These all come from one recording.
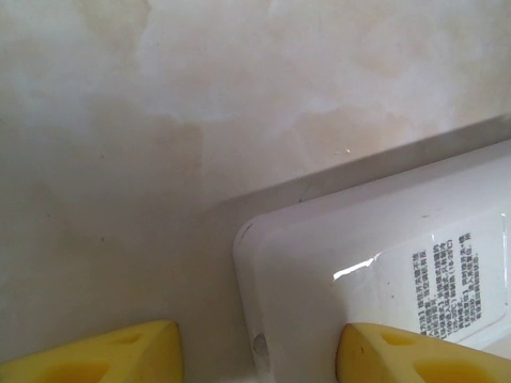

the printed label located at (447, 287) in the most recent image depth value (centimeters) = 10.1
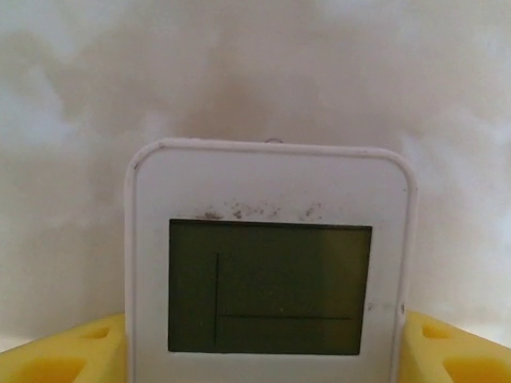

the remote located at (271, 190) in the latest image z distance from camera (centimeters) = 7.4
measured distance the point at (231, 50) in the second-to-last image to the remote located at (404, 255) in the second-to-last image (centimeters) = 5.9
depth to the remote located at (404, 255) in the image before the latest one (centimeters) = 9.4
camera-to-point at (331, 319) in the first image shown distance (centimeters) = 8.9
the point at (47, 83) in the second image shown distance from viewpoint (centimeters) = 8.8
